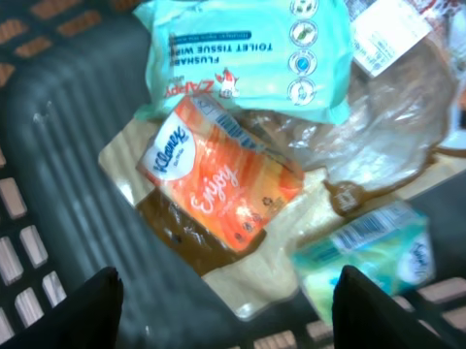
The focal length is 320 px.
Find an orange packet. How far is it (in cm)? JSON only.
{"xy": [229, 180], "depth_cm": 15.8}
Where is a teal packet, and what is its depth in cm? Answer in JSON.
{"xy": [259, 52], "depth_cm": 16.7}
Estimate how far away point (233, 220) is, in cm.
16.2
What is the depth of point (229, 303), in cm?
22.1
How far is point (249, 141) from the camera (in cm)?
16.6
